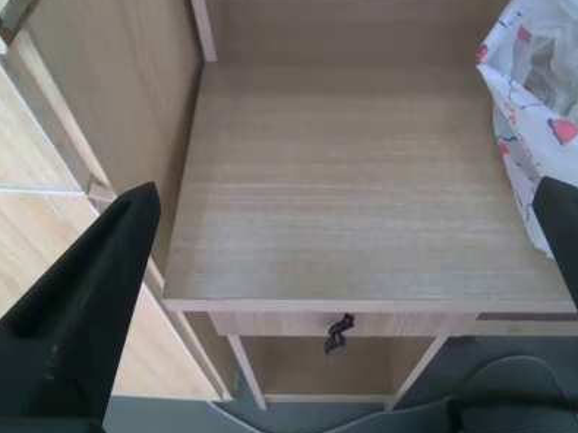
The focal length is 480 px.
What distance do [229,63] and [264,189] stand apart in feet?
0.669

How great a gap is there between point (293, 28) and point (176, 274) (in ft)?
1.247

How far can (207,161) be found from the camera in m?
0.531

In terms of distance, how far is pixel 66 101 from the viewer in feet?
1.066

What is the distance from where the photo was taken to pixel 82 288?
0.304 ft

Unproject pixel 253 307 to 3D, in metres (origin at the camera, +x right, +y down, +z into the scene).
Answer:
(-0.031, 0.086, 0.456)

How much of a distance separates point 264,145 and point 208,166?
0.066 metres

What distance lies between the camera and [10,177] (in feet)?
1.209

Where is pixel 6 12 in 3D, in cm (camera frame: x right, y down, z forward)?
(-15.1, -10.9, 26.2)

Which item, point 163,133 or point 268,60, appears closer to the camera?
point 163,133

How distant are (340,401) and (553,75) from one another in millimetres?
747

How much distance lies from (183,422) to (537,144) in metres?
0.919

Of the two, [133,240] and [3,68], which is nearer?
[133,240]

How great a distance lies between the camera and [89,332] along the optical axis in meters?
0.091

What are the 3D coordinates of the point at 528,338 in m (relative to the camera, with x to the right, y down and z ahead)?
(0.575, 0.292, 1.138)

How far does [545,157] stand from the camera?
445 mm

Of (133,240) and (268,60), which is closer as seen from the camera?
(133,240)

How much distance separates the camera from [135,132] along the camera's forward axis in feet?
1.452

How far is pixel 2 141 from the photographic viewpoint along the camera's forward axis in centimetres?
33.1

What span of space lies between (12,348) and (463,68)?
2.060ft

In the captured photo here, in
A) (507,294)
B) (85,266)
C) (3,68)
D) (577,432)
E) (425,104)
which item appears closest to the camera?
(85,266)

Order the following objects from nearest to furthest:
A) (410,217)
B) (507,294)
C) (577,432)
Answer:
(507,294), (410,217), (577,432)

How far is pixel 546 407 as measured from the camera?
3.447ft
